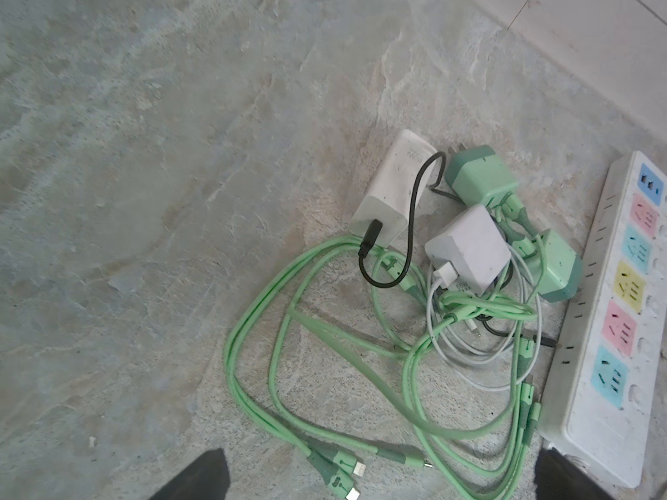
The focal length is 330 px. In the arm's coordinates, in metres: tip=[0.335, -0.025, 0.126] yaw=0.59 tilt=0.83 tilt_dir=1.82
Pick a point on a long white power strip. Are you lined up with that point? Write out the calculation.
Long white power strip: pixel (603, 371)
Spot straight below the gripper: (310, 428)
Error right in the image: about 0.221 m
Error up in the image: about 0.031 m
Image right, in the arm's axes = (cos(yaw), sin(yaw)) = (cos(0.59), sin(0.59)) = (0.831, 0.556)
Image up, in the arm's axes = (-sin(yaw), cos(yaw)) = (-0.556, 0.831)
Move = error right * image right + error up * image up = 0.221 * (0.831, 0.556) + 0.031 * (-0.556, 0.831) = (0.166, 0.149) m
Goal = tip + move = (0.335, -0.025) + (0.166, 0.149) = (0.501, 0.124) m
Length of the move = sqrt(0.166^2 + 0.149^2) = 0.223 m
Lined up (within 0.02 m)? 0.223 >= 0.02, so no
